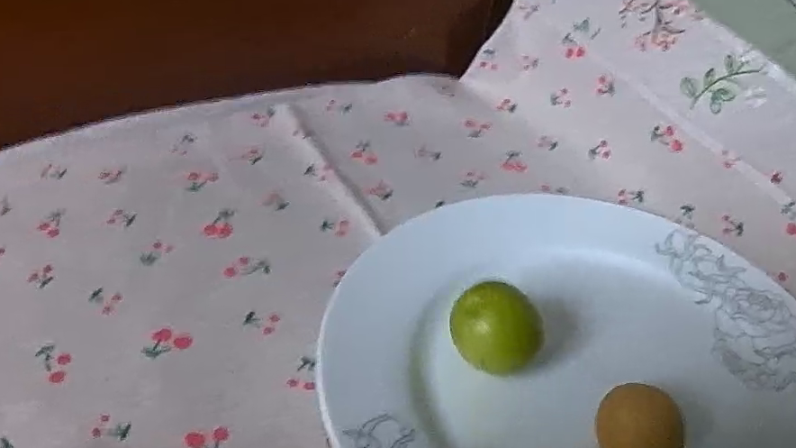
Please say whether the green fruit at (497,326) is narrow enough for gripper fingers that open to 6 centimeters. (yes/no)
yes
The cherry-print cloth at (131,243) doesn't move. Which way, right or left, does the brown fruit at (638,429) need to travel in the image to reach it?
left
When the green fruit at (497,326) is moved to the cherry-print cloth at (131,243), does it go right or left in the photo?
left
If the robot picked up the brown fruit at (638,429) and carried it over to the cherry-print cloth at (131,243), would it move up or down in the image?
up
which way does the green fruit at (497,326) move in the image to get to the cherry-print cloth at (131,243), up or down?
up
